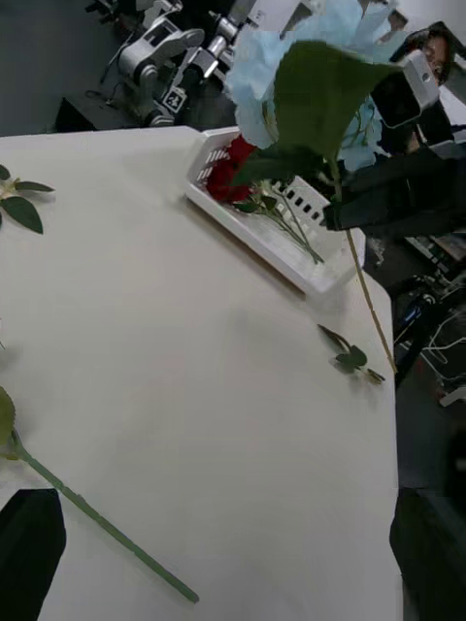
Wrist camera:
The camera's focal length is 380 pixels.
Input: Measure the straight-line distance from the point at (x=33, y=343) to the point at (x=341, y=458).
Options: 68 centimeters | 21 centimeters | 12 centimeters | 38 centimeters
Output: 38 centimeters
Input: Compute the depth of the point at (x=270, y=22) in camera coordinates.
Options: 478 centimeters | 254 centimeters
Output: 254 centimeters
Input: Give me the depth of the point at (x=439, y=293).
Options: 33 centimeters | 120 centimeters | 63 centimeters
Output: 120 centimeters
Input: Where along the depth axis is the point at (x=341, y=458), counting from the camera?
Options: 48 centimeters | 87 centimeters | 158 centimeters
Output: 48 centimeters
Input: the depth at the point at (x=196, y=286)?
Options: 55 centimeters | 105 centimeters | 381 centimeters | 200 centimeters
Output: 55 centimeters
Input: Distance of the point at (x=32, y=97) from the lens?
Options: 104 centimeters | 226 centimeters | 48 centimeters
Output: 226 centimeters
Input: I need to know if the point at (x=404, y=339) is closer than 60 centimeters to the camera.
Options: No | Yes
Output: No
